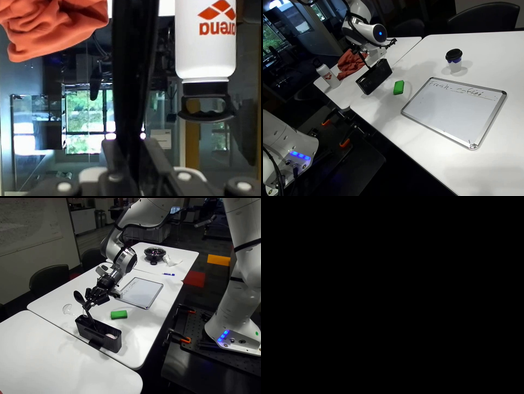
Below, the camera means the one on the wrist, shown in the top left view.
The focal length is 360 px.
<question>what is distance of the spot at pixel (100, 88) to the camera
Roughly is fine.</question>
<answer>210 inches or so.</answer>
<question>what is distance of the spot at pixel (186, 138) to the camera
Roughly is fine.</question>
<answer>178 inches or so.</answer>
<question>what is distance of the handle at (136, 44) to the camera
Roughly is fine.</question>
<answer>6 inches or so.</answer>
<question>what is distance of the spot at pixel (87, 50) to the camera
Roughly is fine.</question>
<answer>209 inches or so.</answer>
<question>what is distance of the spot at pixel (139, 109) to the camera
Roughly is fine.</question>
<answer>6 inches or so.</answer>
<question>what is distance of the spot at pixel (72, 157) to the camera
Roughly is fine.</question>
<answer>203 inches or so.</answer>
